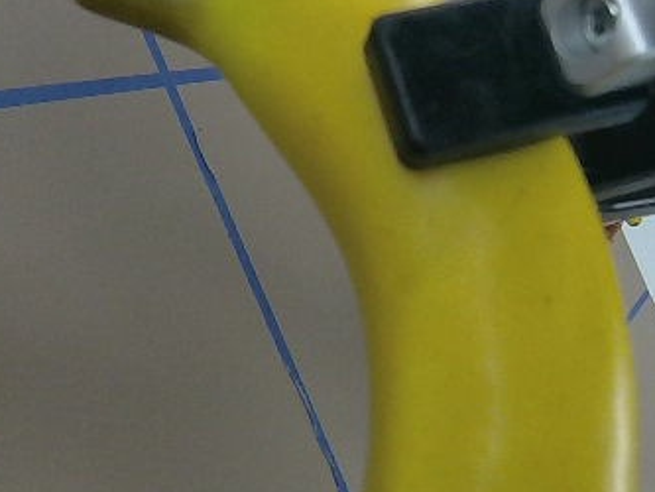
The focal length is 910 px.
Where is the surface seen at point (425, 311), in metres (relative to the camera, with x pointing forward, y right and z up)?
(0.127, 0.014, -0.009)

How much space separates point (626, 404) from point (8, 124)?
43.0 cm

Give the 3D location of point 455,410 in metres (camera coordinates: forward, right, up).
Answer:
(0.123, 0.017, -0.022)

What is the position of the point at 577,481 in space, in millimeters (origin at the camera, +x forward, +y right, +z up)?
(121, 33, -31)

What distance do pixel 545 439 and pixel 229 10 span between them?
0.268 ft

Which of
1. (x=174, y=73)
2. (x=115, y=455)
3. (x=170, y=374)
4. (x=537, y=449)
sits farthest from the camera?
(x=174, y=73)

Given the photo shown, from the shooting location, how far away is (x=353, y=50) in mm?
134

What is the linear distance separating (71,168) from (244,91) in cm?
39.3

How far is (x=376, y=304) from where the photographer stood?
0.131 m

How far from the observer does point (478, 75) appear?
12.6cm

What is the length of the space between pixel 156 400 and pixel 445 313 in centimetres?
40.9

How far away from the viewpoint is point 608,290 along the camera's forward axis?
0.128 m

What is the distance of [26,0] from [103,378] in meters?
0.221

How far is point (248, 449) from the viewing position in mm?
556

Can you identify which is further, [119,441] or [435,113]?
[119,441]

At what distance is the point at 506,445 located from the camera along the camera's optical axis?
0.122m

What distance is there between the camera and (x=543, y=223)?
0.128 metres

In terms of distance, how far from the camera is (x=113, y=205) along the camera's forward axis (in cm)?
53.1

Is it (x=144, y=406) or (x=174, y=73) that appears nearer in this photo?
(x=144, y=406)

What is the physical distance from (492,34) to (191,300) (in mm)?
447

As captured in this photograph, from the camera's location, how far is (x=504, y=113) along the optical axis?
0.125 meters

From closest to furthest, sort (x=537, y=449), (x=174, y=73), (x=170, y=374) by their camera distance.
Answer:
1. (x=537, y=449)
2. (x=170, y=374)
3. (x=174, y=73)

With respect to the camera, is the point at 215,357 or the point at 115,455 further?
the point at 215,357
